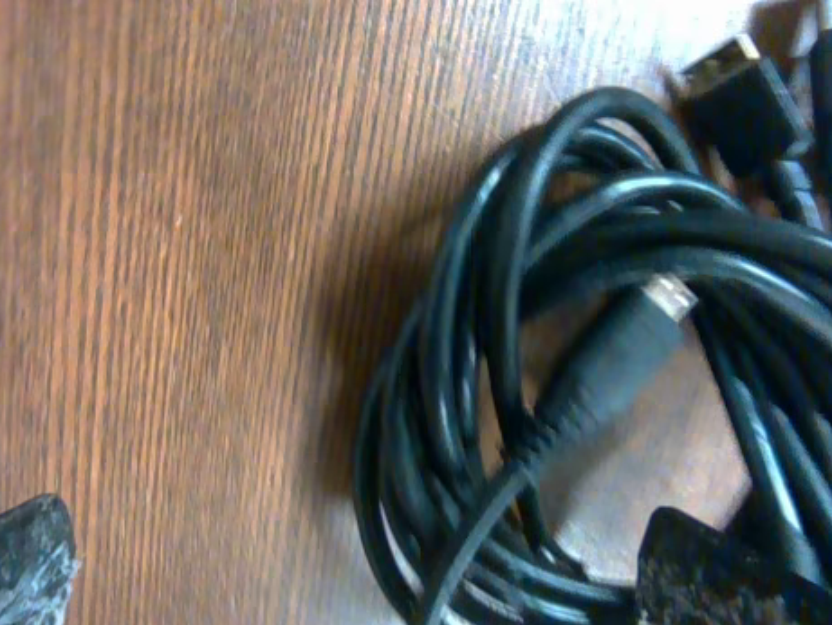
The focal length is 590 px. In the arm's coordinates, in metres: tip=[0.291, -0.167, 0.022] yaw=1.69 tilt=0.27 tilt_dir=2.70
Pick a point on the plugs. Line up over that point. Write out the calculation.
Plugs: at (773, 91)
Where the gripper would land: (339, 440)
Error right in the picture ≈ 0.084 m
Error up in the picture ≈ 0.074 m
Picture right, in the arm's axes = (cos(yaw), sin(yaw)) = (cos(1.69), sin(1.69)) = (-0.119, 0.993)
Picture up, in the arm's axes = (-sin(yaw), cos(yaw)) = (-0.993, -0.119)
Move = error right × picture right + error up × picture up = 0.084 × (-0.119, 0.993) + 0.074 × (-0.993, -0.119) = (-0.083, 0.075) m
New position = tip + move = (0.291, -0.167) + (-0.083, 0.075) = (0.208, -0.092) m
Distance to move = √((-0.083)² + 0.075²) = 0.112 m
Lined up before moving (within 0.02 m)? 0.112 ≥ 0.02, so no
